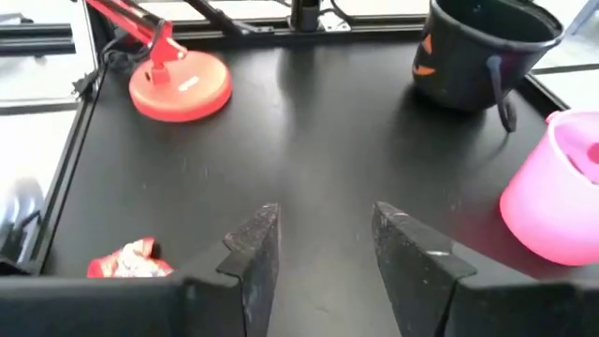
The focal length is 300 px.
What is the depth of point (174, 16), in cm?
59.5
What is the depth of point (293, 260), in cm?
31.7
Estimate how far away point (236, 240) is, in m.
0.075
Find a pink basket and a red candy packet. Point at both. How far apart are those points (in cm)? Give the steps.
Pink basket: pixel (549, 197), depth ~ 29.8 cm
Red candy packet: pixel (129, 262), depth ~ 28.7 cm
Difference in the image plane ~ 41.4 cm
Depth difference = 29.8 - 28.7 = 1.1 cm
Straight-line distance = sqrt(difference in the image plane**2 + depth difference**2) = sqrt(41.4**2 + 1.1**2) = 41.4 cm
